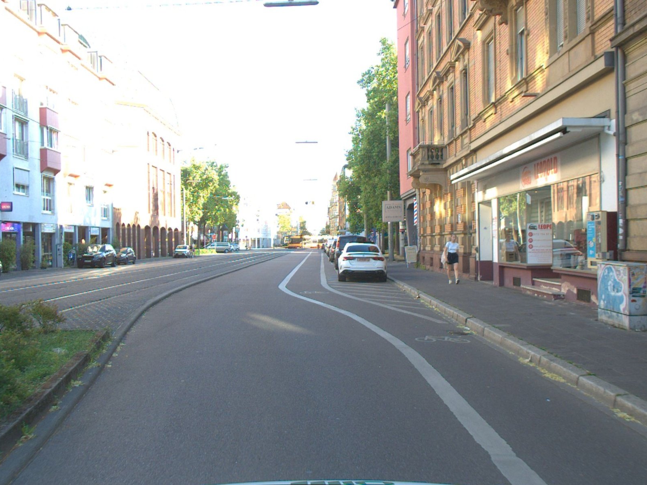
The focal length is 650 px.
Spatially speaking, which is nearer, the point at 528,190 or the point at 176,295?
the point at 528,190

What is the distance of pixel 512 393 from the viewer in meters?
7.01

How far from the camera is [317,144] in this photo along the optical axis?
48.5 metres

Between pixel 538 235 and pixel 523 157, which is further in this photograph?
pixel 538 235

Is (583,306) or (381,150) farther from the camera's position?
(381,150)

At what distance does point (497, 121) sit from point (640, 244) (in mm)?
9244

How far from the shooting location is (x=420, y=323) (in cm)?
1325

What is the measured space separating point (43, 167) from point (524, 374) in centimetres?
4351

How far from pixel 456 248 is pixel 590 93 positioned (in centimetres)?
960

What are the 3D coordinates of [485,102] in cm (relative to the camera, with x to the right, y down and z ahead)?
(527, -435, 2144)

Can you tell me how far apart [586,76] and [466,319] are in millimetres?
5098

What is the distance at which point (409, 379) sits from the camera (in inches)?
296

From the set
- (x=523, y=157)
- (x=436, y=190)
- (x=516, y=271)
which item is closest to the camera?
(x=523, y=157)

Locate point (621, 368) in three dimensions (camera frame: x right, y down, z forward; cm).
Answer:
(339, 137, 753)

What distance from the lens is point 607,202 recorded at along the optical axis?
12430 millimetres

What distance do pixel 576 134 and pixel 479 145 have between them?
28.1 ft

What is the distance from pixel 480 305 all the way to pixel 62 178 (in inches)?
1628

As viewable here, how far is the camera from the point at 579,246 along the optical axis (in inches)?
568

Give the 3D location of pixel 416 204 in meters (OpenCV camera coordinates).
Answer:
(5.07, -1.96, 35.70)

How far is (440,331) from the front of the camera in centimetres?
1211

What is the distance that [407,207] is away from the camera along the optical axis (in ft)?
132

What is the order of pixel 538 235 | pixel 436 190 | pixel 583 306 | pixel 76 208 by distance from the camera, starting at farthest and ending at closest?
pixel 76 208 → pixel 436 190 → pixel 538 235 → pixel 583 306

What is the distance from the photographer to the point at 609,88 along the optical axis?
40.2 ft
